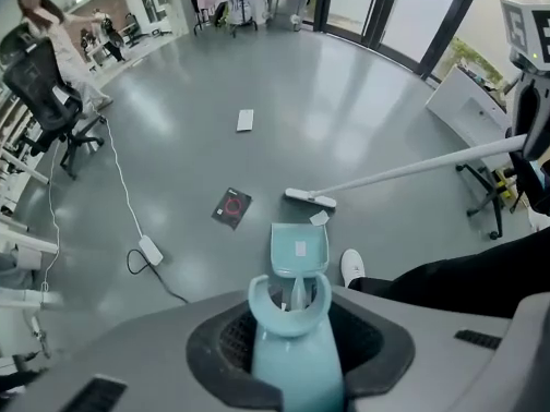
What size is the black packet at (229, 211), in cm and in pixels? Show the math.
Physical size ~ 18.3 cm
Opposite edges: (222, 224), (241, 192)
Apparent size = sqrt((241 - 222)**2 + (224 - 192)**2) = 37 px
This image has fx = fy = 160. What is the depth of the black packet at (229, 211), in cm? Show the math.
Depth = focal length * physical size / apparent size = 160 * 18.3 / 37 = 79.1 cm
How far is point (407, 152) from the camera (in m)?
1.01
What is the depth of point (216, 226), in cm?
74.3
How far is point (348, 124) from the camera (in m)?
1.03
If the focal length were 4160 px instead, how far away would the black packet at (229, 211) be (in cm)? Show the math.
Depth = focal length * physical size / apparent size = 4160 * 18.3 / 37 = 2057.5 cm
